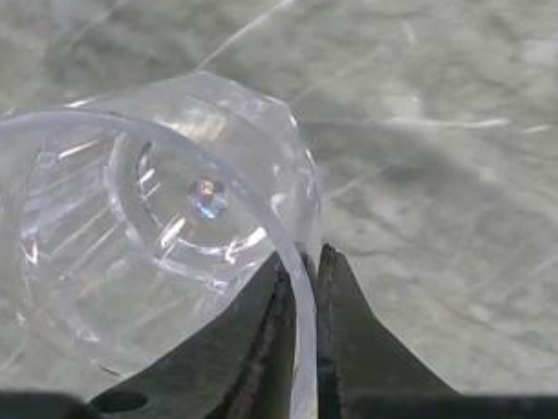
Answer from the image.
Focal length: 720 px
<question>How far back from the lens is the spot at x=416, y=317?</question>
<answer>30.5 cm</answer>
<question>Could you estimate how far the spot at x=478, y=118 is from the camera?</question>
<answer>26.9 cm</answer>
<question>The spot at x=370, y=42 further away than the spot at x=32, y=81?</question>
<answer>nope</answer>
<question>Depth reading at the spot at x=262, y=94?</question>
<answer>29.0 cm</answer>
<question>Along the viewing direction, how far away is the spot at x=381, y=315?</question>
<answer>31.0 cm</answer>
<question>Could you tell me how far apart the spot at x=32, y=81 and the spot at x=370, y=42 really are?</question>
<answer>15.1 cm</answer>
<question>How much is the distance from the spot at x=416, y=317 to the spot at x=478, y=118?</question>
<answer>9.0 cm</answer>
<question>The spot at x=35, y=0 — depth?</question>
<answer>30.6 cm</answer>
